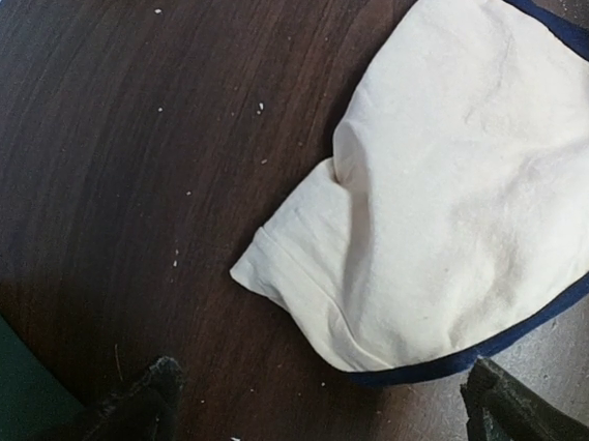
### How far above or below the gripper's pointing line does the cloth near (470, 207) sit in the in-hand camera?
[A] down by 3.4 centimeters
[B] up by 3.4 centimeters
[B]

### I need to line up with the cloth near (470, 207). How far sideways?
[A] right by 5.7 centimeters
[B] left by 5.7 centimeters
[A]

